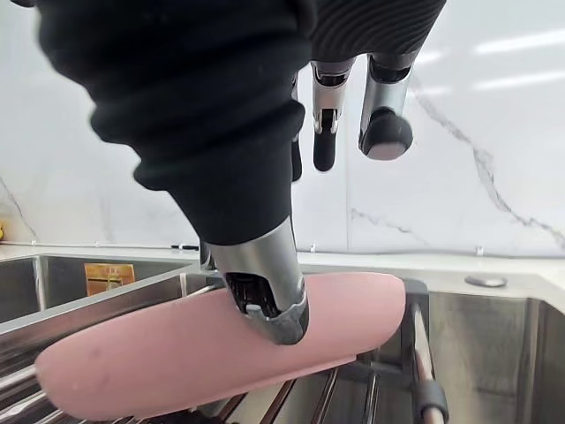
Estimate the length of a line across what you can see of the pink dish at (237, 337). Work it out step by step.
True span ≈ 15.2 cm
Opposite edges: (45, 391), (403, 292)
Apparent span = sqrt((403 - 45)^2 + (391 - 292)^2) = 371 px
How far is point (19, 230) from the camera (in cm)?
72.6
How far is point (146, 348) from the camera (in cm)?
9.8
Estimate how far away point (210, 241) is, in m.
0.068
